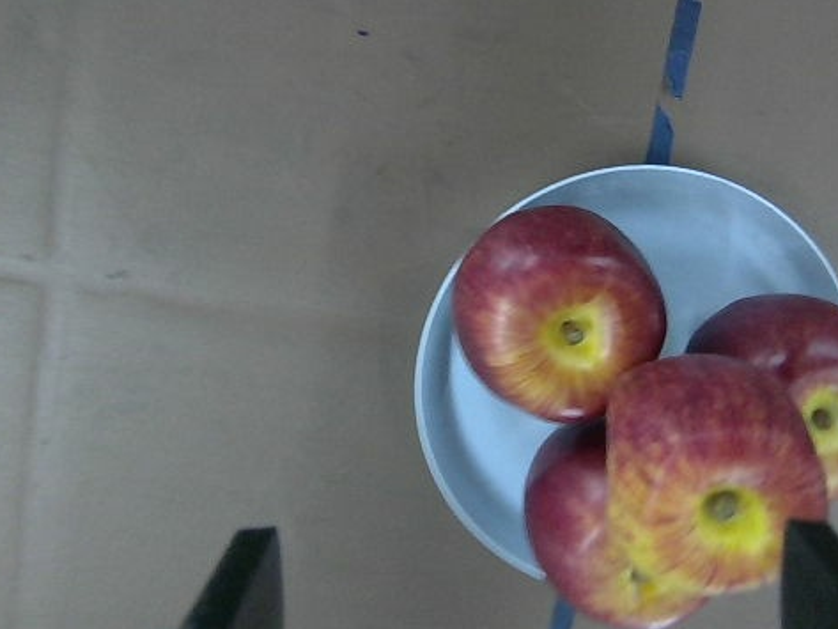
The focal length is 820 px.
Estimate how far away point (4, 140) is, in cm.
32.4
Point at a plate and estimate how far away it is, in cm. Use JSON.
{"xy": [716, 241], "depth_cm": 33.4}
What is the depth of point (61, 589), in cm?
35.3
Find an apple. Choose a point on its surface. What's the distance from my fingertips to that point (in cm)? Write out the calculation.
Where the fingertips would meet: at (527, 545), depth: about 16.0 cm
Apple: at (558, 307), depth: about 27.2 cm
Ahead = object depth - fingertip depth = 27.2 - 16.0 = 11.2 cm
Right of the fingertips: about 1.9 cm
Down from the fingertips: about -3.9 cm
Distance = sqrt(ahead^2 + right^2 + down^2) = sqrt(11.2^2 + 1.9^2 + (-3.9)^2) = 12.0 cm
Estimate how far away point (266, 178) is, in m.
0.33
